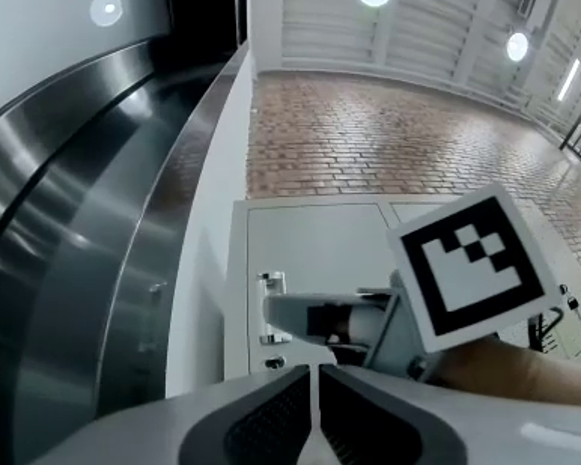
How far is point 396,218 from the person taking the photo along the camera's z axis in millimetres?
420

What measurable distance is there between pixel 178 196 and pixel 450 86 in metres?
4.904

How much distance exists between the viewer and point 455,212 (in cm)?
9.1

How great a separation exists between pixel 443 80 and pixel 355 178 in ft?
12.565

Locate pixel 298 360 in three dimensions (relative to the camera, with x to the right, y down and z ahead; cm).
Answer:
(0.8, 15.3, 24.7)

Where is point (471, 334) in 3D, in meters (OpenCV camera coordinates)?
(0.074, 0.041, 0.070)

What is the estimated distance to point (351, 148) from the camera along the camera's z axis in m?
1.452

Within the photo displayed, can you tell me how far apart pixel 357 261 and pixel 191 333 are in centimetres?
26.5

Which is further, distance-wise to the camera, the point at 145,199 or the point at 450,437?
the point at 145,199

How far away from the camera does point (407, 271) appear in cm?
9.6

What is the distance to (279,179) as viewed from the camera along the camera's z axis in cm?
119.1

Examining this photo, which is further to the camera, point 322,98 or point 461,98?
point 461,98

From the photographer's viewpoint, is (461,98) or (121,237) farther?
(461,98)

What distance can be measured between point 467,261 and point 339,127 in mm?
1817

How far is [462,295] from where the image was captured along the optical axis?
78 mm

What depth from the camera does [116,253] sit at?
0.134m

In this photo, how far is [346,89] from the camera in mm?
2419

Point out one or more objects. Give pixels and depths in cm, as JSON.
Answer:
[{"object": "brick wall", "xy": [435, 157], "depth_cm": 147.4}]
